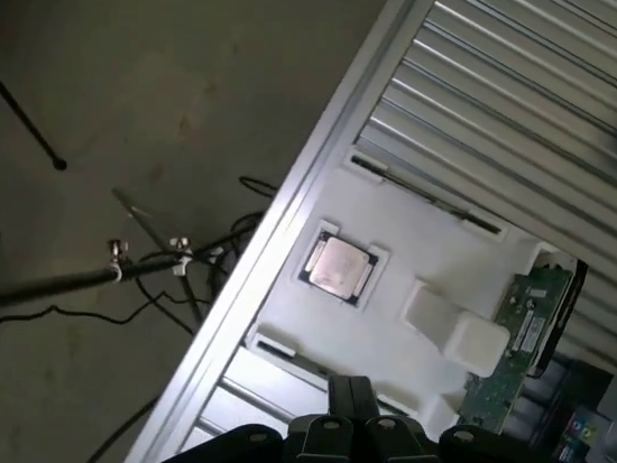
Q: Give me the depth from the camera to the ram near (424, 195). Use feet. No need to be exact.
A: 1 ft
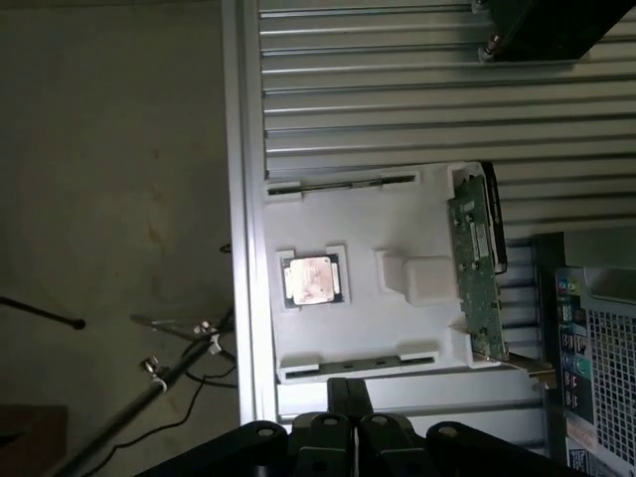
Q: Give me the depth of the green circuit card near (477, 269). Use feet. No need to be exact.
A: 1 ft
